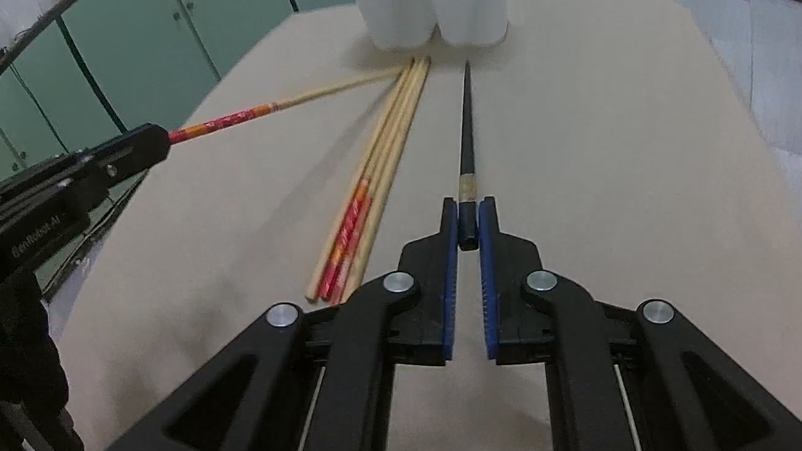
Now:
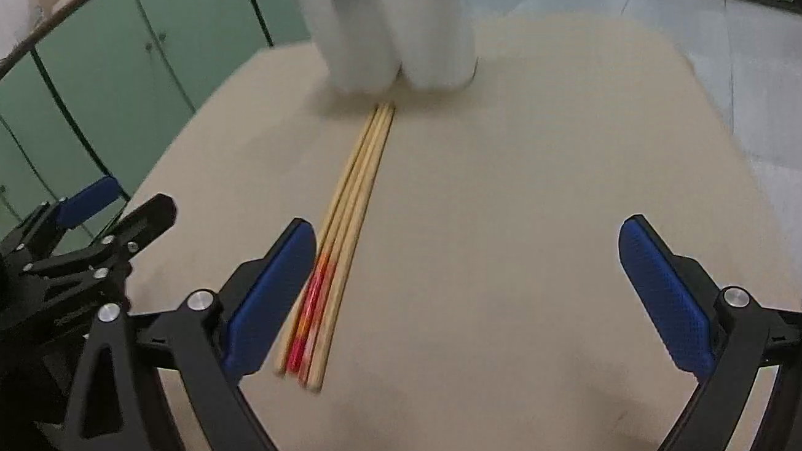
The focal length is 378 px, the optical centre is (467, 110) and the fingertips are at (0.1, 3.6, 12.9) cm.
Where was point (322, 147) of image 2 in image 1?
[359, 96]
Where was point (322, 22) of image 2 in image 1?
out of view
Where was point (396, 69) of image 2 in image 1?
[432, 27]
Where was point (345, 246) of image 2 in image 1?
[382, 182]
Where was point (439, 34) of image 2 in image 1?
out of view
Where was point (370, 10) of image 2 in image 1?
out of view
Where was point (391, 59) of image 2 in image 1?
[428, 17]
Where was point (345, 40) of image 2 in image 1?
out of view
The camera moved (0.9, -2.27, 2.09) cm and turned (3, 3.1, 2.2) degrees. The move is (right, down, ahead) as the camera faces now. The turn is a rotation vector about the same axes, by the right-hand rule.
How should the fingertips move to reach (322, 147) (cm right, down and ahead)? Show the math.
Same point in image 1: (359, 96)
Lens distortion: too large to triangulate
Depth ≈ 30.0 cm
Right of the camera ≈ -12.1 cm
Down from the camera ≈ 3.1 cm
Offset = (right, down, depth) - fingertips = (-12.1, 3.1, 30.0) - (0.1, 3.6, 12.9) = (-12.2, -0.5, 17.1) cm
Would closing now pinch that exact spot? no
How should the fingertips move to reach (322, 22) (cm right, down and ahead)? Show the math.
Same point in image 1: out of view, so can't triangulate
Depth ≈ 29.6 cm
Right of the camera ≈ -12.2 cm
Down from the camera ≈ -7.5 cm
Offset = (right, down, depth) - fingertips = (-12.2, -7.5, 29.6) - (0.1, 3.6, 12.9) = (-12.3, -11.1, 16.7) cm
Would closing now pinch that exact spot? no
